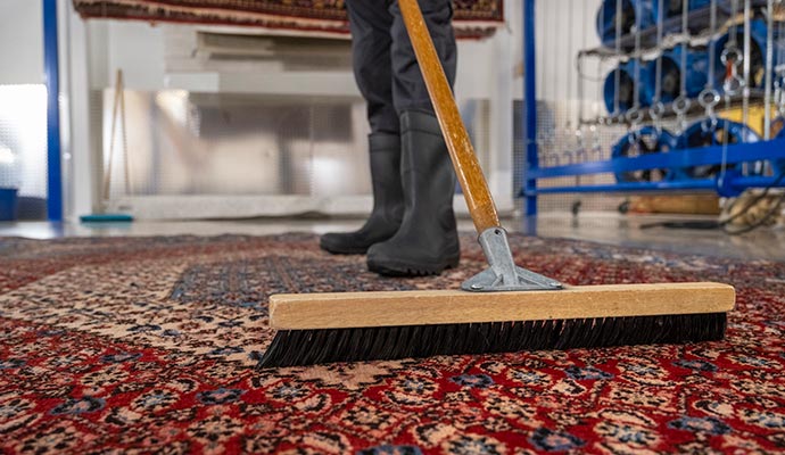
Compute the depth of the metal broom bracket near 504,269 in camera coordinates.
Around 107.4cm
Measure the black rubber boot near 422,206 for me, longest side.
Around 33.6cm
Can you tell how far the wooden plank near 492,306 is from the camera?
Around 101.9cm
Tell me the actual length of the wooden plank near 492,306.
Around 58.9cm
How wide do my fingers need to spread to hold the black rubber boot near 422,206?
Around 9.8cm
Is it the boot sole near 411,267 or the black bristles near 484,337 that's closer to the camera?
The black bristles
